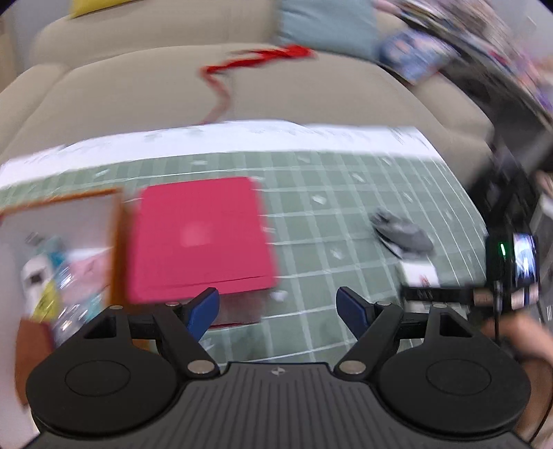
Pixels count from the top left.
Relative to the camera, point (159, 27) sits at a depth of 738mm.
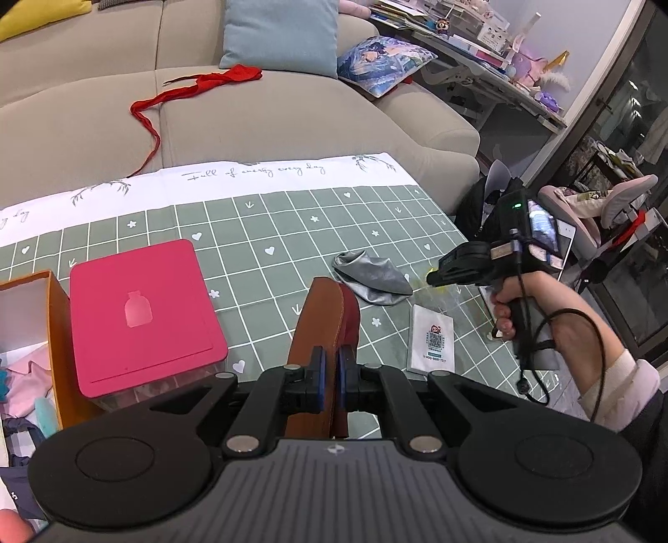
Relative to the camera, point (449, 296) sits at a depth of 498mm.
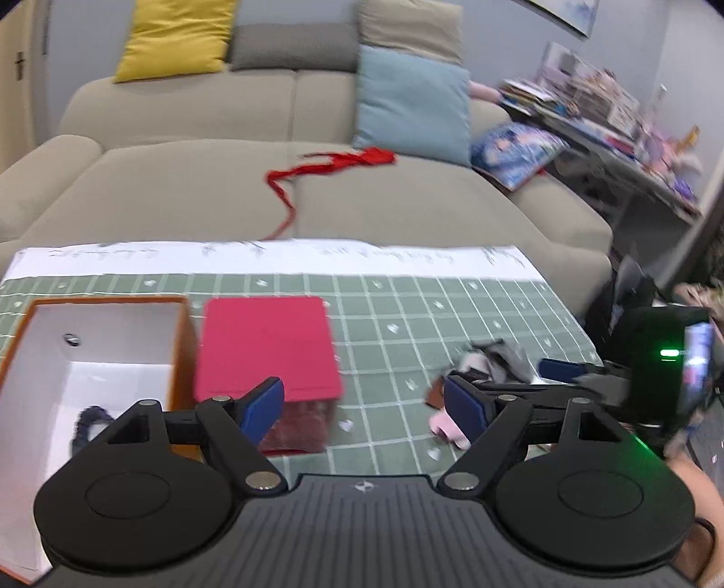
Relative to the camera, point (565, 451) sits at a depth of 61mm.
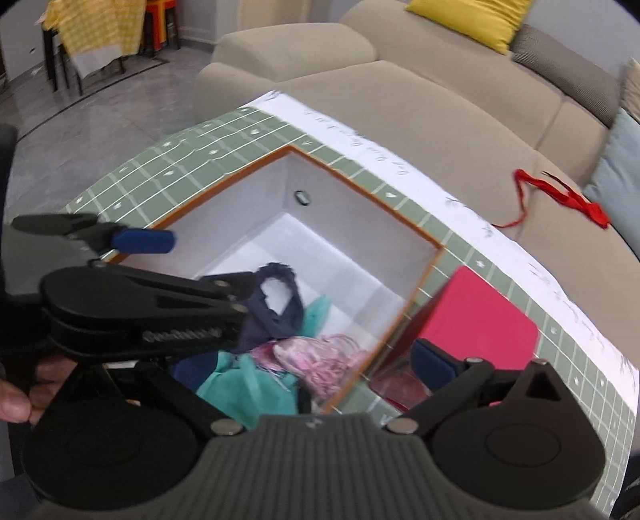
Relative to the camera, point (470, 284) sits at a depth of 261mm.
